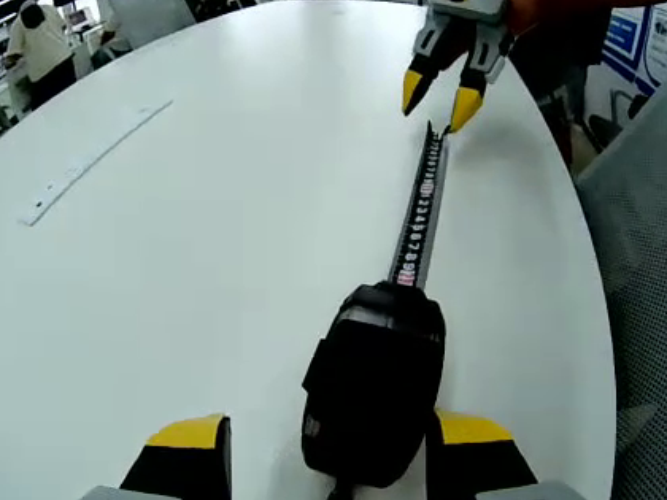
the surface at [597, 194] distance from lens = 11 inches
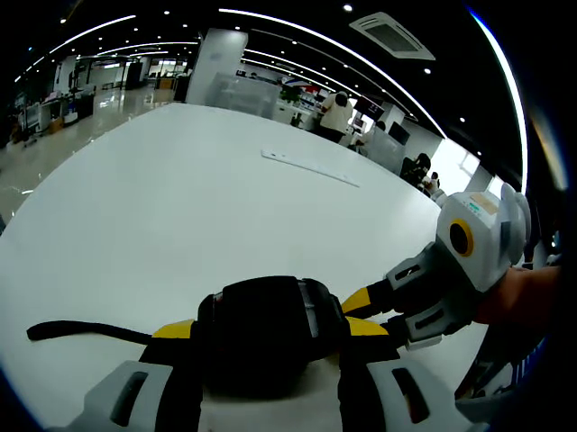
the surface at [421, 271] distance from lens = 5 inches
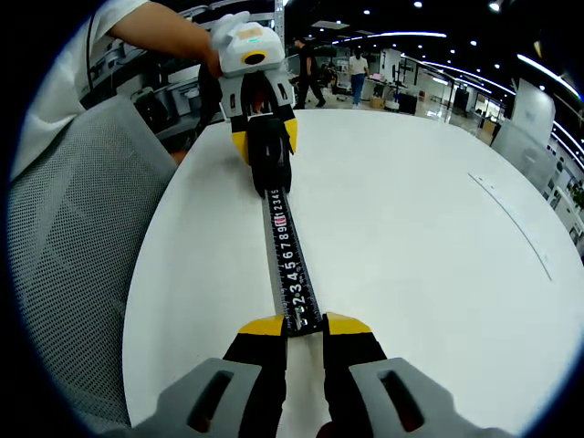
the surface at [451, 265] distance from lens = 6 inches
